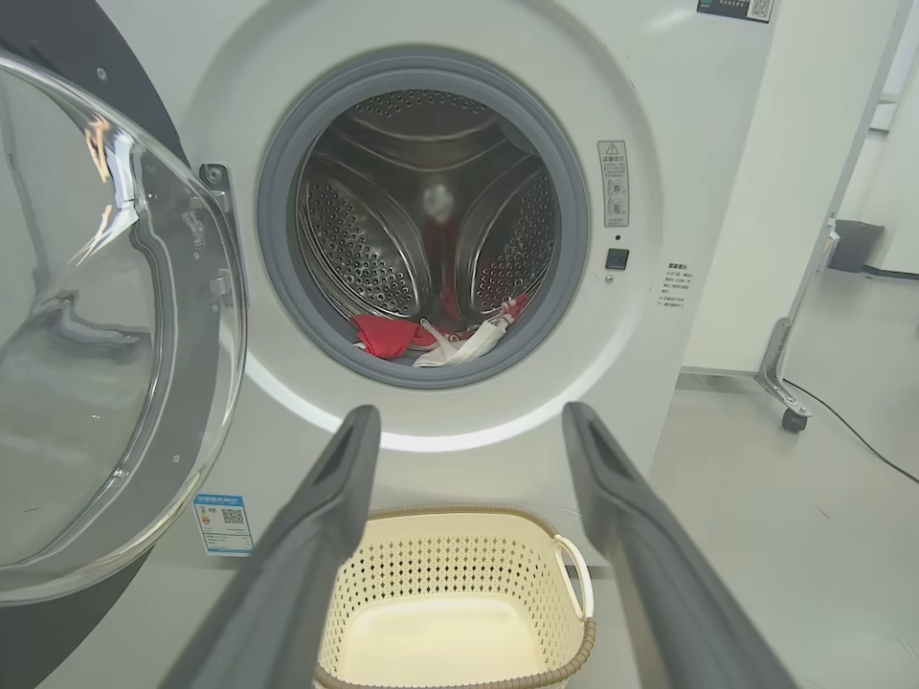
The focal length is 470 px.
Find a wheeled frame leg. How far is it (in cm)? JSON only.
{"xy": [795, 414], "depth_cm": 108.2}
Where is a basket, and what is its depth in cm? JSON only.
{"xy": [456, 613], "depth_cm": 59.6}
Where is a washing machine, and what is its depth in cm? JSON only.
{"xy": [579, 101], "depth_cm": 41.5}
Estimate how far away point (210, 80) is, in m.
0.40
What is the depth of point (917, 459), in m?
1.02
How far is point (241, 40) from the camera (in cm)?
38.6
